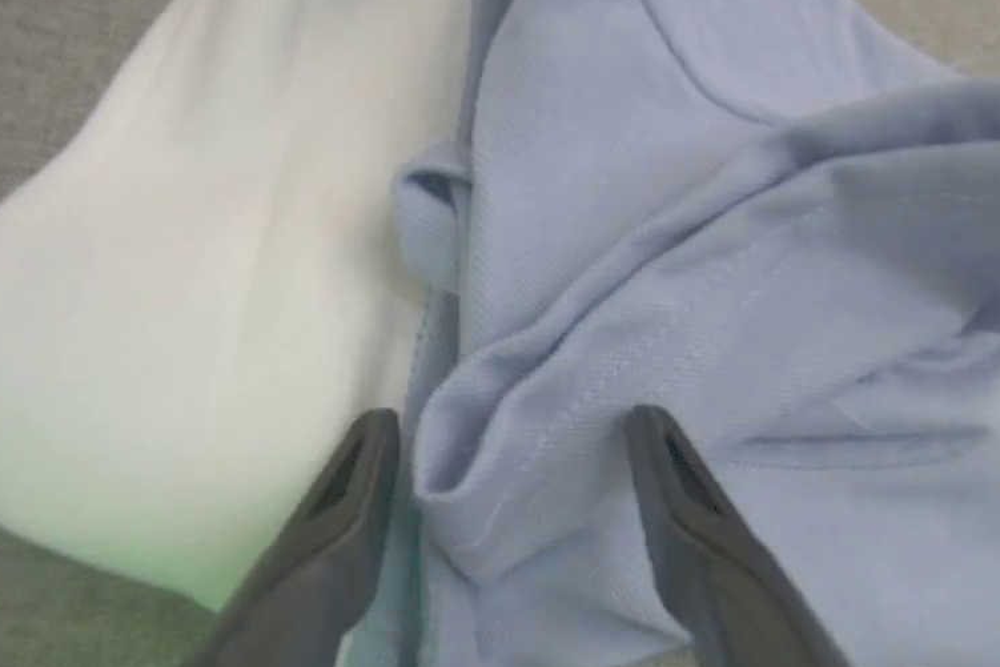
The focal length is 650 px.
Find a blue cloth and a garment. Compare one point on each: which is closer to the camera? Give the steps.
Blue cloth: at (968, 322), depth: about 14.3 cm
Garment: at (157, 336), depth: about 10.8 cm
Comparison: 10.8 < 14.3
Closer: garment
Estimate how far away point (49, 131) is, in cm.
11.3
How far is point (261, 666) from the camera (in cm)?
6.6
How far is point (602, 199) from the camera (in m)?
0.12
